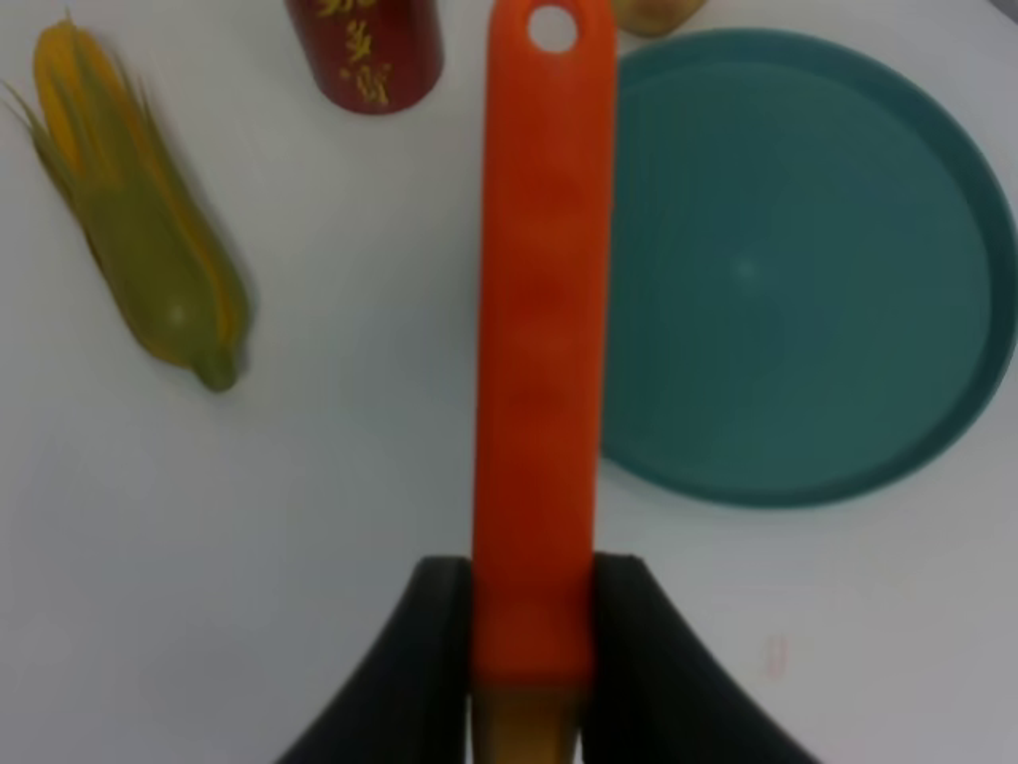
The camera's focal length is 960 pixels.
max dimension of the corn	17.8 cm
width across the corn	4.6 cm
the plate depth value	41.6 cm
